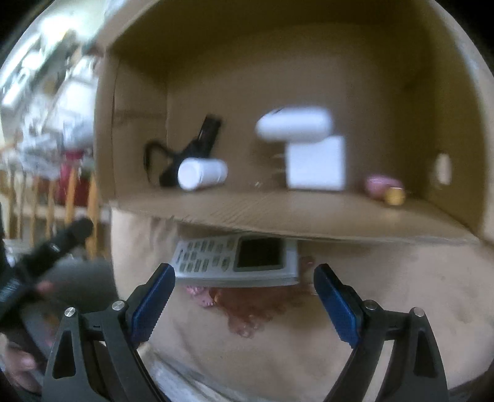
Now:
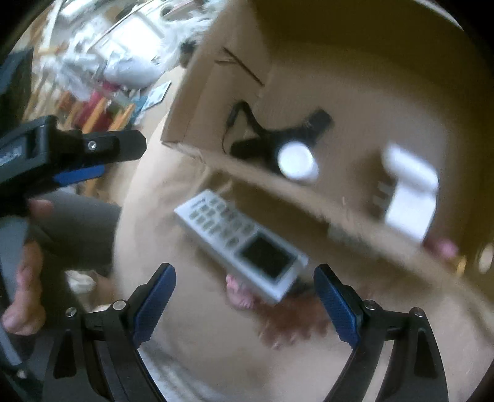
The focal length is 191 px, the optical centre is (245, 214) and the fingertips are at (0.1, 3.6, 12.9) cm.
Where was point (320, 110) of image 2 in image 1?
[207, 116]
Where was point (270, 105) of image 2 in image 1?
[178, 129]
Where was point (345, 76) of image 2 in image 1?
[222, 70]
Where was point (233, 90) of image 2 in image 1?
[140, 137]
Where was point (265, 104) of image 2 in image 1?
[174, 131]
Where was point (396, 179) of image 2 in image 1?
[284, 142]
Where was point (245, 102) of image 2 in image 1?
[154, 141]
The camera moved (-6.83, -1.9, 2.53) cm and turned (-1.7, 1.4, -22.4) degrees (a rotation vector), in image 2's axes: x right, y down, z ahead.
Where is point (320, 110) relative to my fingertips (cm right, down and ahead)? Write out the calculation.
In image 1: (207, 116)
Lens distortion: too large to triangulate
Depth by eye ≈ 15.0 cm
Right of the camera ≈ 7.0 cm
Down from the camera ≈ -9.7 cm
From the fingertips = (right, down, depth) - fingertips = (7.0, -9.7, 15.0) - (0.1, 3.6, 12.9) = (6.9, -13.3, 2.1) cm
Between the fingers? no
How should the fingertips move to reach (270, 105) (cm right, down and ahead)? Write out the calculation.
In image 1: (178, 129)
Lens distortion: too large to triangulate
Depth by eye ≈ 17.9 cm
Right of the camera ≈ 2.6 cm
Down from the camera ≈ -11.6 cm
From the fingertips = (right, down, depth) - fingertips = (2.6, -11.6, 17.9) - (0.1, 3.6, 12.9) = (2.5, -15.2, 5.0) cm
Between the fingers? no
